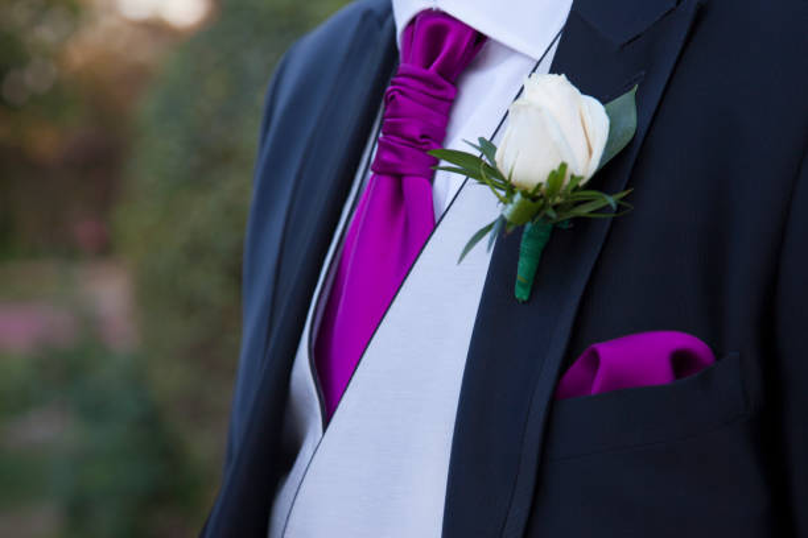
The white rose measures 0.051 m across.
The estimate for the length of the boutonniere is 0.120 m.
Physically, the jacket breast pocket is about 0.095 m in length.
